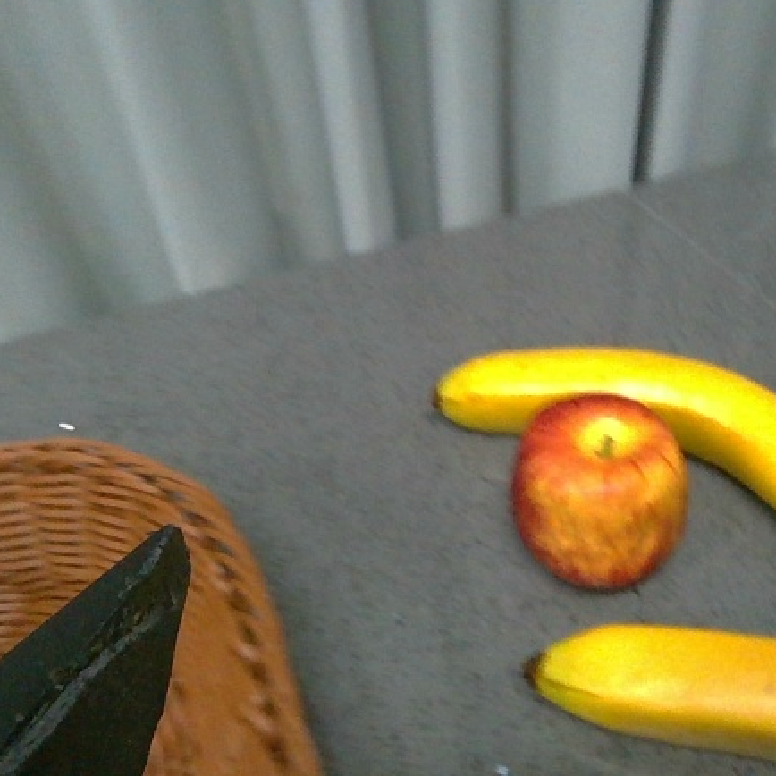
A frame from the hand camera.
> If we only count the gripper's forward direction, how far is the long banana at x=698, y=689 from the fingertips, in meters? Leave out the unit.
0.07
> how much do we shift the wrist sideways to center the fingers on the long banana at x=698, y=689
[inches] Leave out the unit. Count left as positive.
-3
